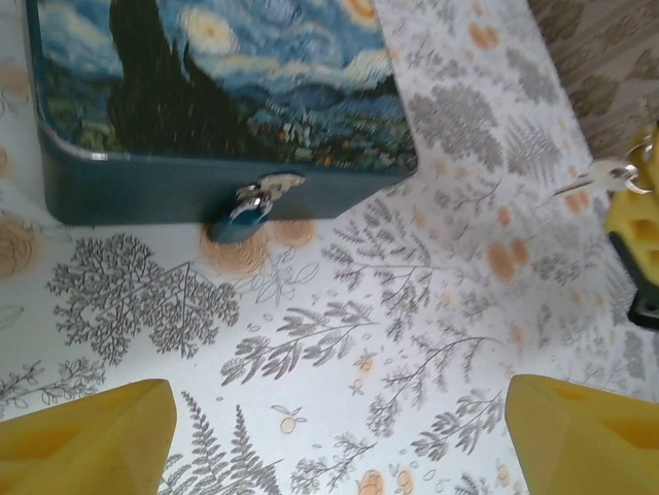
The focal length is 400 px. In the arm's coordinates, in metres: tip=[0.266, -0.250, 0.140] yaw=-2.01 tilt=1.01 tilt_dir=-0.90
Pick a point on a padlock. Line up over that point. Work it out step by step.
Padlock: at (244, 213)
Going straight down, the gripper lands at: (186, 409)
Offset right in the picture ~ 0.007 m
Offset up in the picture ~ 0.091 m
Picture right, in the arm's axes = (cos(yaw), sin(yaw)) = (cos(-2.01), sin(-2.01)) = (-0.425, -0.905)
Picture up, in the arm's axes = (-sin(yaw), cos(yaw)) = (0.905, -0.425)
Move = offset right * picture right + offset up * picture up = 0.007 * (-0.425, -0.905) + 0.091 * (0.905, -0.425) = (0.079, -0.045) m
New position = tip + move = (0.266, -0.250) + (0.079, -0.045) = (0.345, -0.295) m
Length of the move = sqrt(0.079**2 + (-0.045)**2) = 0.091 m
Lined up already (within 0.02 m)? 0.091 >= 0.02, so no
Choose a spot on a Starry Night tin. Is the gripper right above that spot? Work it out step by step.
Starry Night tin: at (217, 77)
Going straight down, the gripper lands at: (186, 409)
Offset right in the picture ~ -0.027 m, ignoring height (the point only appears right of the landing spot because of the viewpoint)
Offset up in the picture ~ 0.122 m
Picture right, in the arm's axes = (cos(yaw), sin(yaw)) = (cos(-2.01), sin(-2.01)) = (-0.425, -0.905)
Picture up, in the arm's axes = (-sin(yaw), cos(yaw)) = (0.905, -0.425)
Move = offset right * picture right + offset up * picture up = -0.027 * (-0.425, -0.905) + 0.122 * (0.905, -0.425) = (0.122, -0.027) m
New position = tip + move = (0.266, -0.250) + (0.122, -0.027) = (0.388, -0.277) m
Length of the move = sqrt(0.122**2 + (-0.027)**2) = 0.125 m
Lined up (within 0.02 m)? 0.125 >= 0.02, so no
